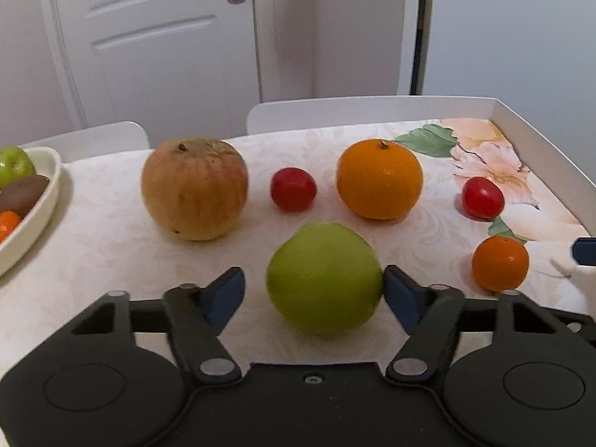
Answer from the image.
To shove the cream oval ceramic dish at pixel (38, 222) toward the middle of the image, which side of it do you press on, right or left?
left

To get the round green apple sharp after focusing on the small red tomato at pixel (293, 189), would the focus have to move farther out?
no

